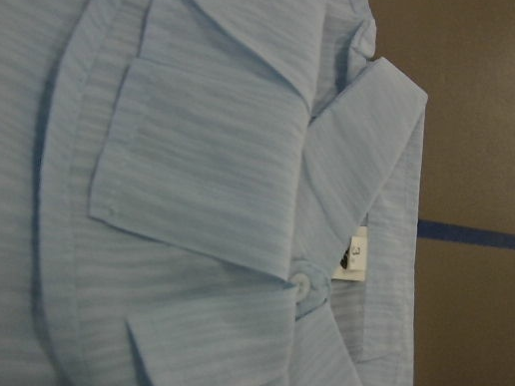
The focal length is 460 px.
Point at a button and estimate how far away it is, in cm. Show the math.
Position in the image: (301, 279)
Opposite edges: (297, 273), (305, 296)
Span in the image = √((305 - 297)² + (296 - 273)²) = 24 px
Physical span ≈ 1.0 cm
Distance = focal length · physical span / span in the image = 460 · 1.0 / 24 = 19.2 cm
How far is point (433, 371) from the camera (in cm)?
24.9
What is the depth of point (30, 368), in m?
0.130
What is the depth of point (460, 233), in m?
0.273
